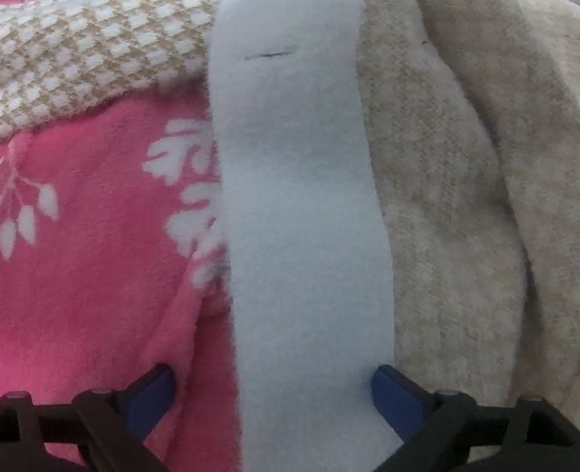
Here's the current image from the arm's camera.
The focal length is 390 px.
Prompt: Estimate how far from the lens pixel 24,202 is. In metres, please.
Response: 0.168 metres

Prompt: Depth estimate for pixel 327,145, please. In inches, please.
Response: 6.0 inches

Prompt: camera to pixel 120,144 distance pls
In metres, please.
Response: 0.180 metres

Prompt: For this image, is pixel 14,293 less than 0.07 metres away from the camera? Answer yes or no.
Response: No

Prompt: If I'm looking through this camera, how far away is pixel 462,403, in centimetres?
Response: 9.0 centimetres

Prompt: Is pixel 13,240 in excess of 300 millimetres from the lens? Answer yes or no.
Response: No

